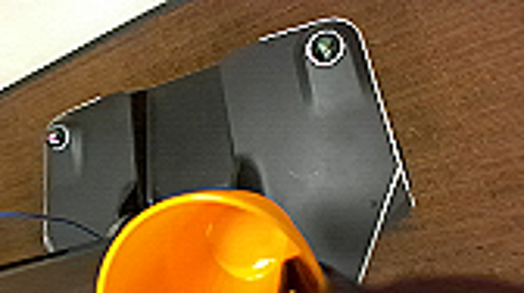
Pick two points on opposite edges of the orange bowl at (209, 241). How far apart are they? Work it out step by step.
Real size ≈ 8.4 cm
Edge pixels: (113, 241), (304, 241)
Apparent size = 304 - 113 = 191 px
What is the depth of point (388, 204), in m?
0.369
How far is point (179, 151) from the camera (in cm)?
52.1
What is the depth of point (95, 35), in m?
0.858
